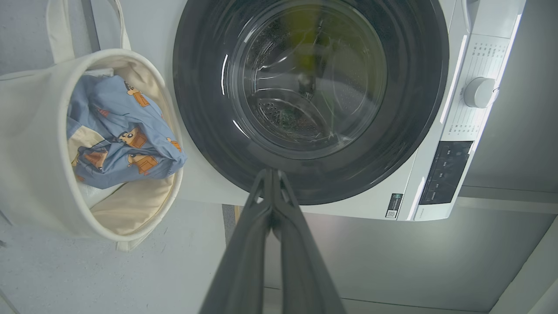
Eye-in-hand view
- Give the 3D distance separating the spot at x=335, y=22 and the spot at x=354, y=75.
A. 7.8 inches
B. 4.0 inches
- B
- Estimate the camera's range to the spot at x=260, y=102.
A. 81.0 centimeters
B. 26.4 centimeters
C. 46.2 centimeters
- C
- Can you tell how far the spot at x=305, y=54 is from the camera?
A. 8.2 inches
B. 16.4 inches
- B
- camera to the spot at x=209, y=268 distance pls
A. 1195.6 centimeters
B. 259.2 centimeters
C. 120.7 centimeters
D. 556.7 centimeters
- C
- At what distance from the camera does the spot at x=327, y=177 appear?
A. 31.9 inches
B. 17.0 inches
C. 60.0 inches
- B
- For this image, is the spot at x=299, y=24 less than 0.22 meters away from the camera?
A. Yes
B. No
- B
